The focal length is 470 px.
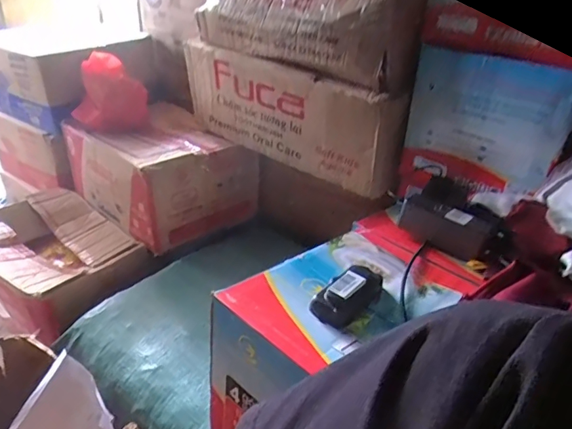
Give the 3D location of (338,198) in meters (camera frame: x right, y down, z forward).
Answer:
(0.133, -0.041, 1.184)

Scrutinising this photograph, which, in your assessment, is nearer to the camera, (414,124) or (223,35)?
(414,124)

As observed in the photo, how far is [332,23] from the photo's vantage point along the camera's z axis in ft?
3.35

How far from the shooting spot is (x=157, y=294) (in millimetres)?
1001

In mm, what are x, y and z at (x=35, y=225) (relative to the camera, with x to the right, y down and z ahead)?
(-715, 33, 1337)

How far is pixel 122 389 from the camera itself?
0.82 m

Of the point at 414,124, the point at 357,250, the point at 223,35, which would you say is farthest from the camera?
the point at 223,35

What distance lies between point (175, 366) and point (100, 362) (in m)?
0.16

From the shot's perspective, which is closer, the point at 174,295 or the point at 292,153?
the point at 174,295

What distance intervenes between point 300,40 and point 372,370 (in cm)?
96.2

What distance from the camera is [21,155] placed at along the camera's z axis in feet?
5.13

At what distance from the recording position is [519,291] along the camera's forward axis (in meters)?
0.58

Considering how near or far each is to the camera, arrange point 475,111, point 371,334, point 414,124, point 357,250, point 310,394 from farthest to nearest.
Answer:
1. point 414,124
2. point 475,111
3. point 357,250
4. point 371,334
5. point 310,394

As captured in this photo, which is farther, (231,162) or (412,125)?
(231,162)

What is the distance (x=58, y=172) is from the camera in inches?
57.47

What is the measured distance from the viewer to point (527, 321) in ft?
0.55

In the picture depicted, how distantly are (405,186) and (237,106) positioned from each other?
0.49 m

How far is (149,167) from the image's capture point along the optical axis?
108.4 centimetres

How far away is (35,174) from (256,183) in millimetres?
792

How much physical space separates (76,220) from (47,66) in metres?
0.44

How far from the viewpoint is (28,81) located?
53.43 inches

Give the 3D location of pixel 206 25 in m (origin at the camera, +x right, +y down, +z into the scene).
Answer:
(-0.205, -0.490, 1.215)

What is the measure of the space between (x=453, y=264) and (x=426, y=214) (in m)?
0.09
